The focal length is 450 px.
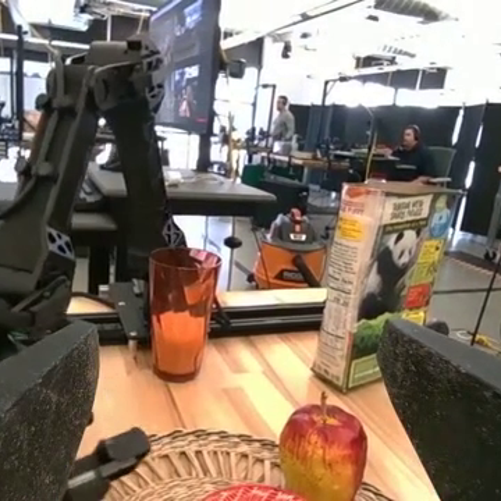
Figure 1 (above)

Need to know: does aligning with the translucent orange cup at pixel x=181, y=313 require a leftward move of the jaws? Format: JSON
{"value": true}
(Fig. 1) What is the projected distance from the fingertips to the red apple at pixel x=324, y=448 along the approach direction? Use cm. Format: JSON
{"value_cm": 18.8}
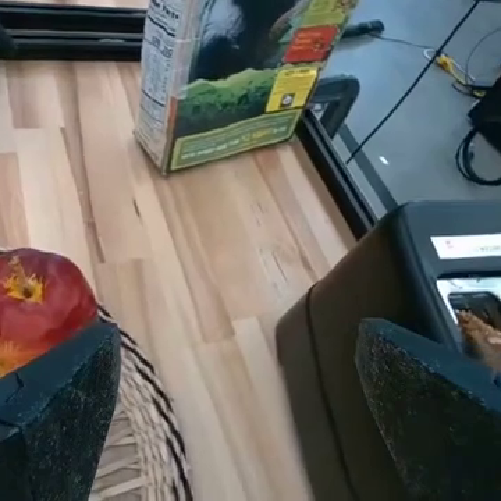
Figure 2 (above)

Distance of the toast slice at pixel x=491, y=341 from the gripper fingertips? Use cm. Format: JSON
{"value_cm": 14.1}
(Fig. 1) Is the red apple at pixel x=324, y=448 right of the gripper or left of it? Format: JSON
{"value": "right"}
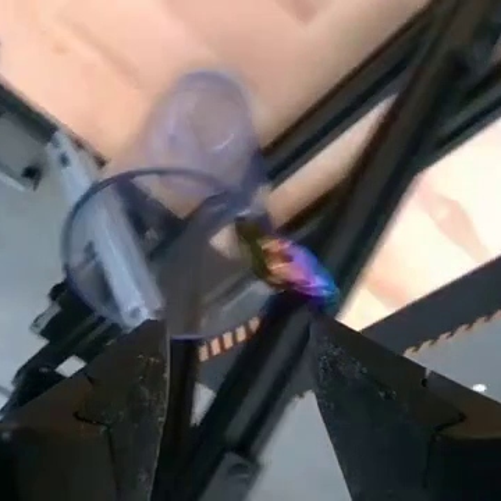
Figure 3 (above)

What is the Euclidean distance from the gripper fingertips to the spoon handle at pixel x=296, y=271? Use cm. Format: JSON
{"value_cm": 5.3}
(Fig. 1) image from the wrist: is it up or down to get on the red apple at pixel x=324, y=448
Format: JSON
{"value": "down"}
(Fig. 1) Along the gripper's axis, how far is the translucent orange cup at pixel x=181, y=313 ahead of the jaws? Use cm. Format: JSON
{"value_cm": 39.5}
